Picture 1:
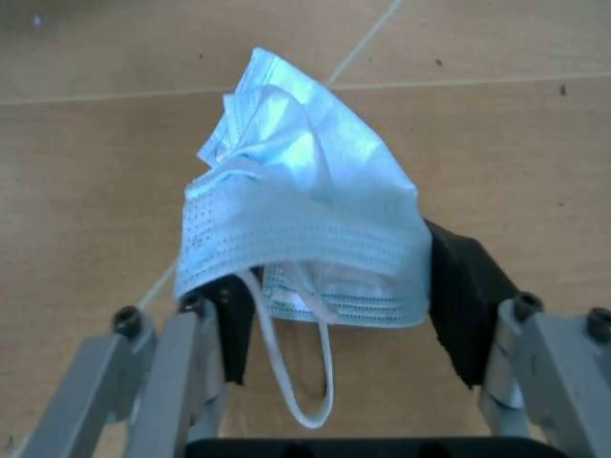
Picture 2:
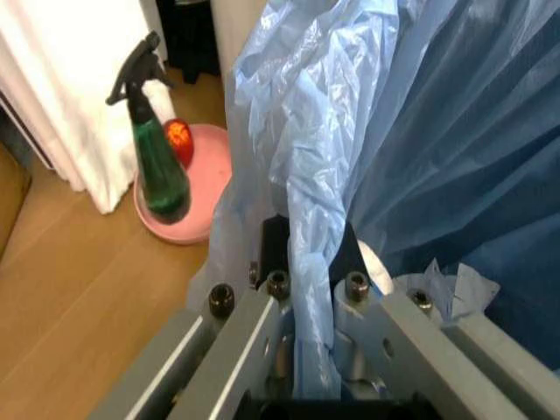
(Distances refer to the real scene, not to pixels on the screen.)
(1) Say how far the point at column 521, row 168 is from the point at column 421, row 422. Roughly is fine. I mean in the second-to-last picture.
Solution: 11 cm.
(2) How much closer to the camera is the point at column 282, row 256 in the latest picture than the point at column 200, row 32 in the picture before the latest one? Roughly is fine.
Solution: 8 cm.
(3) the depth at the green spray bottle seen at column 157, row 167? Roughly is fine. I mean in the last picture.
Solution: 44 cm.
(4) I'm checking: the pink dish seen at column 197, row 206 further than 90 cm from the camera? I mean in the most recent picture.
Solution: Nope.
